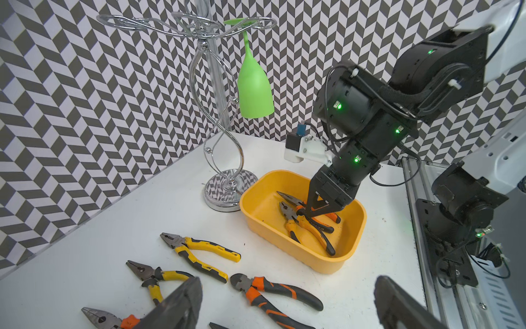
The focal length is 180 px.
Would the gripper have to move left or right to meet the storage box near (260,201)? left
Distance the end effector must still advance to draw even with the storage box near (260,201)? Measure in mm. 318
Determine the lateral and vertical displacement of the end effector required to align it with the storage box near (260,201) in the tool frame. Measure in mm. left: 44, then down: 172
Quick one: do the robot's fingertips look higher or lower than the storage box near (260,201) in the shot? Lower
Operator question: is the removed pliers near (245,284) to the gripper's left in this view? Yes
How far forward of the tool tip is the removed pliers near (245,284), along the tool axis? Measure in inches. 5.3
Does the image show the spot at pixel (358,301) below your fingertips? Yes
